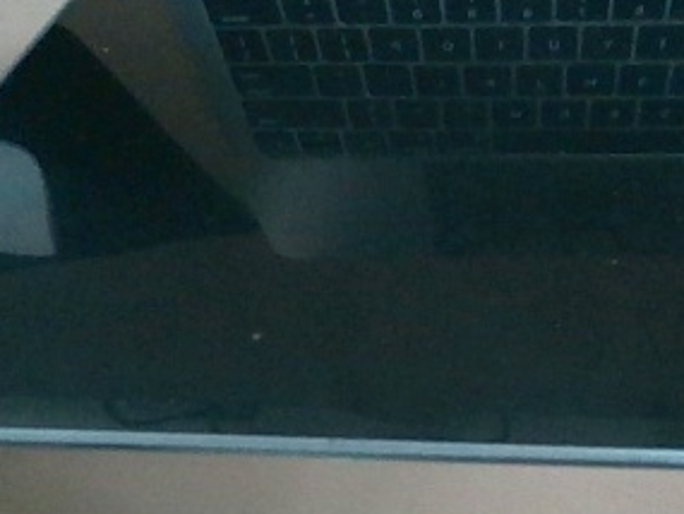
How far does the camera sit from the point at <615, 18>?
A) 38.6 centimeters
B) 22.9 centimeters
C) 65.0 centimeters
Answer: B
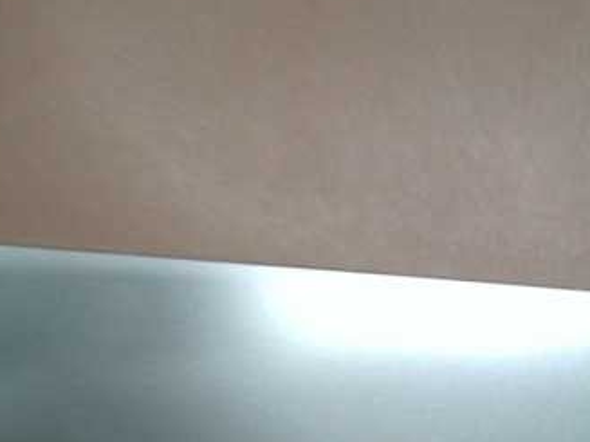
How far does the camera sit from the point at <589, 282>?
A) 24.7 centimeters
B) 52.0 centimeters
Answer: A
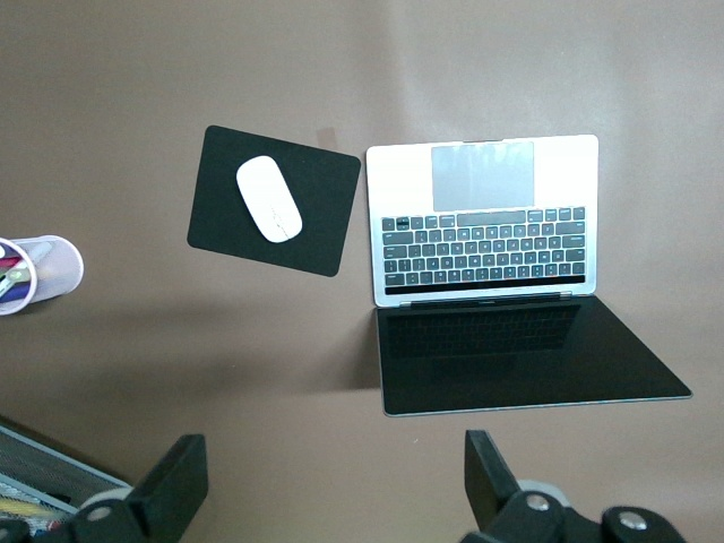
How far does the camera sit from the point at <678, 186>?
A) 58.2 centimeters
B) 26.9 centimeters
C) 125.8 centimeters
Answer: A
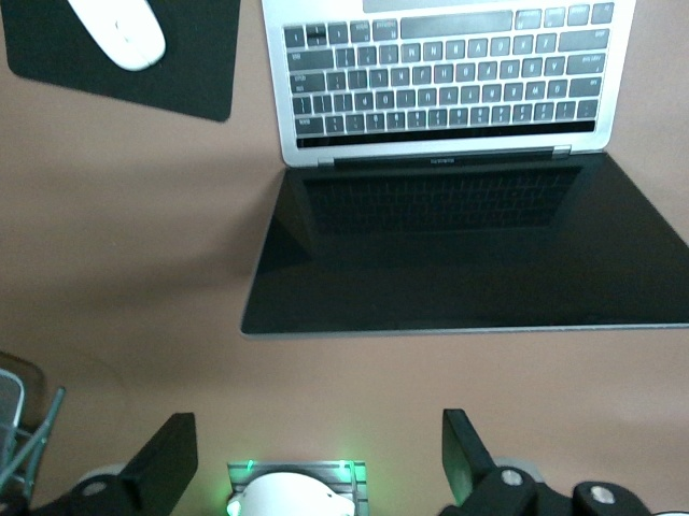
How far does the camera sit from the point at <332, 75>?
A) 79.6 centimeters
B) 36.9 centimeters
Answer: B
